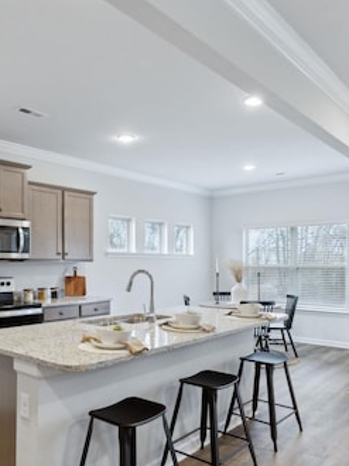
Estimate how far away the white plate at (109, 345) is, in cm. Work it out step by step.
Edge pixels: (89, 342), (126, 346)
Physical span ≈ 19.3 cm
Span in pixels = sqrt((126 - 89)^2 + (346 - 342)^2) = 37 px
Focal length ≈ 430 px
Distance = focal length * physical span / span in pixels = 430 * 19.3 / 37 = 224.3 cm
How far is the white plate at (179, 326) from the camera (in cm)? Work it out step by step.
Edge pixels: (161, 324), (201, 327)
Physical span ≈ 26.7 cm
Span in pixels = sqrt((201 - 161)^2 + (327 - 324)^2) = 40 px
Distance = focal length * physical span / span in pixels = 430 * 26.7 / 40 = 287.0 cm
